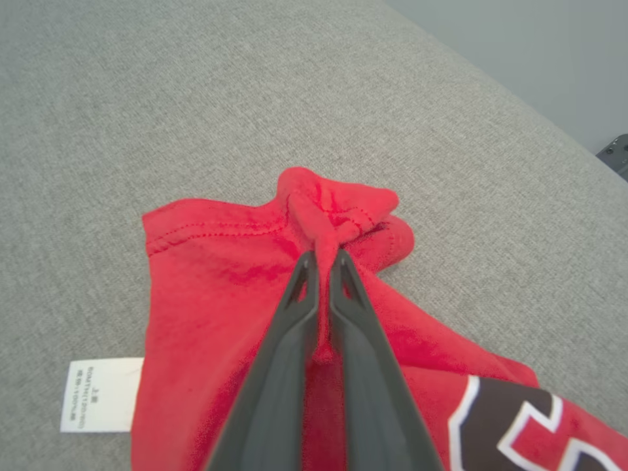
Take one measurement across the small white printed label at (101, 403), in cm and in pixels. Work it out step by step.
Physical size: about 2.7 cm
Edges: (101, 359), (101, 432)
Apparent size = 432 - 359 = 73 px
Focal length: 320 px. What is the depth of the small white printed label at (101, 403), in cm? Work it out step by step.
Depth = focal length * physical size / apparent size = 320 * 2.7 / 73 = 11.8 cm
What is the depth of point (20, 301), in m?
0.138
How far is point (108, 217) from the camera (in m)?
0.154
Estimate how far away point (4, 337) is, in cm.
13.2
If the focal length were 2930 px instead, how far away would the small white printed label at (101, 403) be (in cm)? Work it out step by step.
Depth = focal length * physical size / apparent size = 2930 * 2.7 / 73 = 108.4 cm
